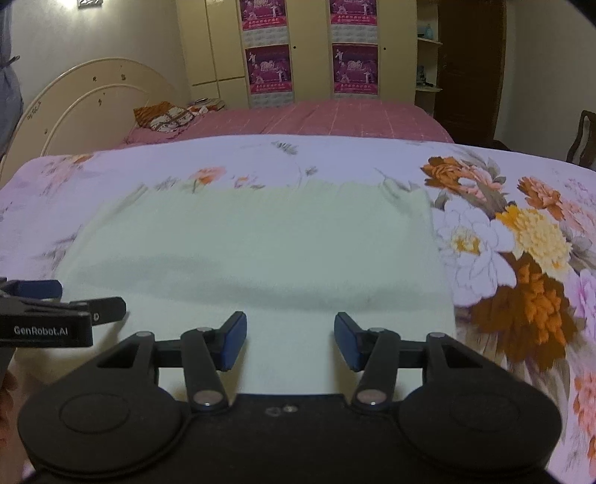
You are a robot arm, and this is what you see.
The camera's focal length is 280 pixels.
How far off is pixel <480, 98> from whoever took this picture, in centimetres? Roughly 209.7 cm.
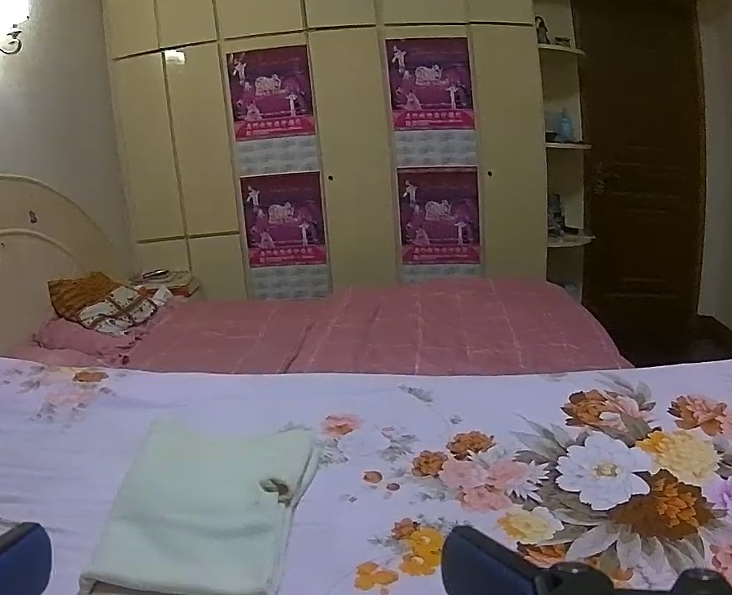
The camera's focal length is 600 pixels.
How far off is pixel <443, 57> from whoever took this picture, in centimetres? Roughly 271.5 cm.
